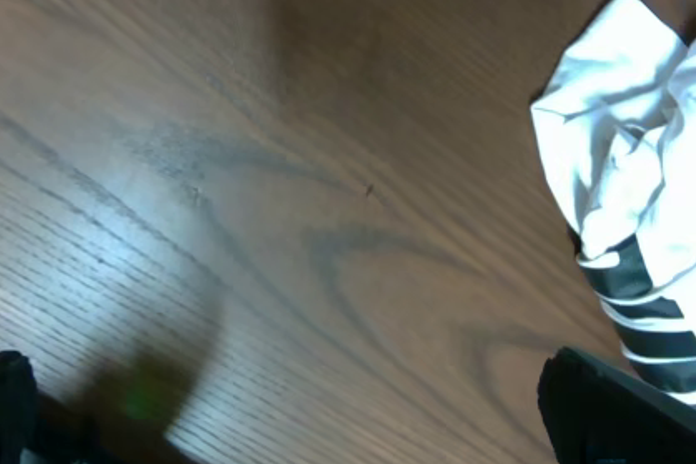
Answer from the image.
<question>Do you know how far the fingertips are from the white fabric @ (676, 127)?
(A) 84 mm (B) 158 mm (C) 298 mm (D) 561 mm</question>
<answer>(C) 298 mm</answer>
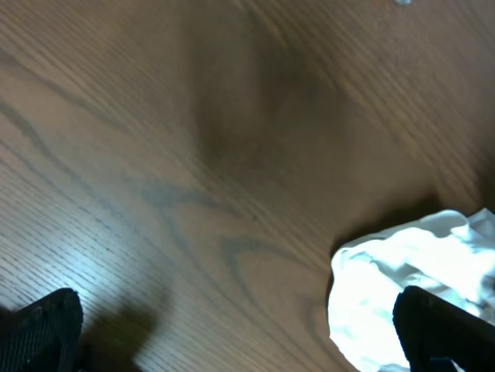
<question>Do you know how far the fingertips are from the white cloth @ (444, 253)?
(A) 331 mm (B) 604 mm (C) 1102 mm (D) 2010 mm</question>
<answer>(A) 331 mm</answer>
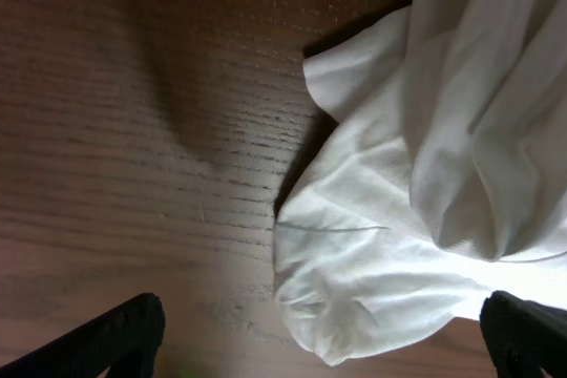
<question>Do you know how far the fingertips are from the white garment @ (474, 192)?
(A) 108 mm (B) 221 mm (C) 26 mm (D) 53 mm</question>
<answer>(D) 53 mm</answer>
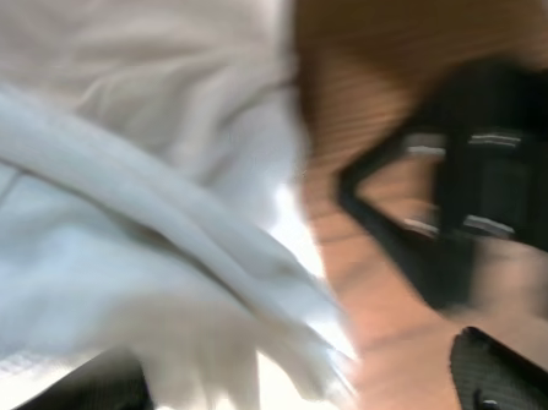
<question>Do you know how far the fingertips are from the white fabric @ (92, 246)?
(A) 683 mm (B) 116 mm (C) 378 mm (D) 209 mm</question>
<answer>(B) 116 mm</answer>
